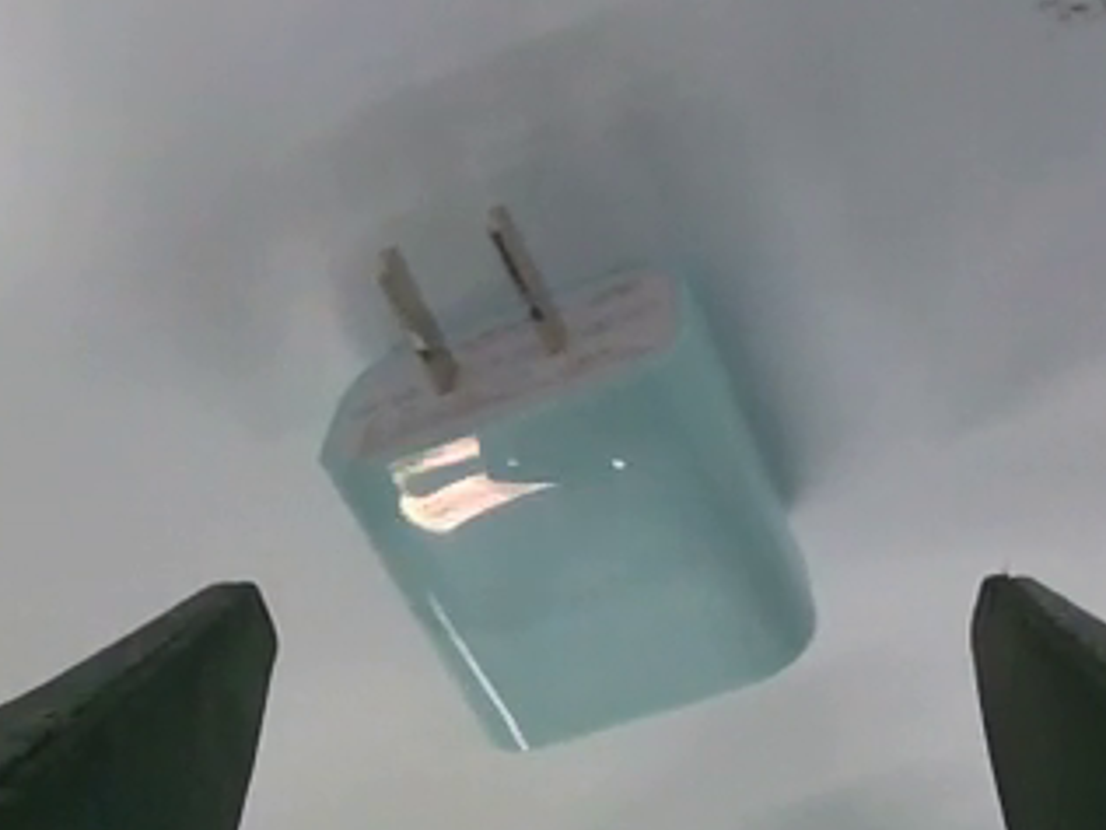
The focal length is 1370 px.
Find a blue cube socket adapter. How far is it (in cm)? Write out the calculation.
Pixel: (554, 474)
Opposite edges: (380, 550), (733, 397)
Size in pixels = sqrt((733 - 380)^2 + (550 - 397)^2) = 385 px
Physical size: about 4.2 cm
Depth = focal length * physical size / size in pixels = 1370 * 4.2 / 385 = 14.9 cm
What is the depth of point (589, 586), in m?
0.151
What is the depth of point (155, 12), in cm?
13.7
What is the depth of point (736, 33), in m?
0.139
